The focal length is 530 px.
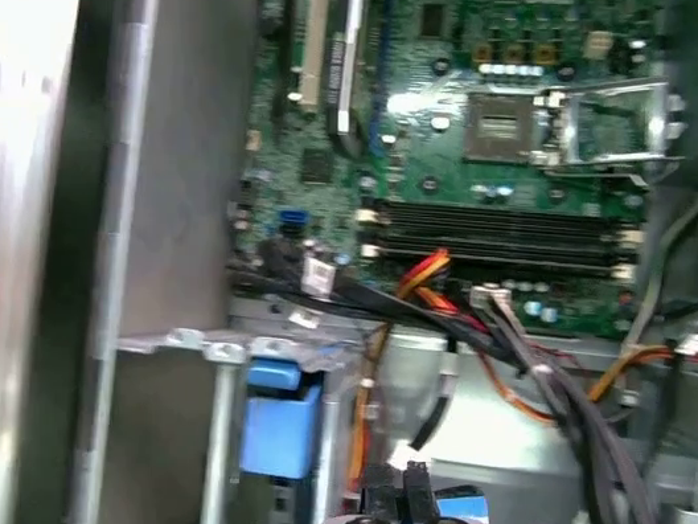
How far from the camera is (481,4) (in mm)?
324

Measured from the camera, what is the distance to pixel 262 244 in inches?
11.39

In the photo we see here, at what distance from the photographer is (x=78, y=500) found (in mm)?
179

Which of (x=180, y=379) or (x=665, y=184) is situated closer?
(x=180, y=379)

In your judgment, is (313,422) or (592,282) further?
(592,282)

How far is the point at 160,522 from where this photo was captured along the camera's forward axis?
0.872ft

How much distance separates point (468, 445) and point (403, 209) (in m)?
0.15

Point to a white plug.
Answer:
(406, 459)

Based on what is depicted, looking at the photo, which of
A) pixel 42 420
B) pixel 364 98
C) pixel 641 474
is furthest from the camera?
pixel 364 98

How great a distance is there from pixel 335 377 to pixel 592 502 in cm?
11.3

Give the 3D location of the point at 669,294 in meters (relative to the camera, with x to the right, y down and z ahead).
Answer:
(0.186, 0.019, 0.297)

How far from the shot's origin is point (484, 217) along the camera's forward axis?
307 millimetres

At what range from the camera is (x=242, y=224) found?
32.9 centimetres

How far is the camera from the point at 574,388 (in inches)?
9.43

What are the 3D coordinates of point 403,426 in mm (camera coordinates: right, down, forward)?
(34, 102, 322)

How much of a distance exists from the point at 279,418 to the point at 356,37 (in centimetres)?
18.6

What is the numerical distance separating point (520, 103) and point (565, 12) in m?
0.06

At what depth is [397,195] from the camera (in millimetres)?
322
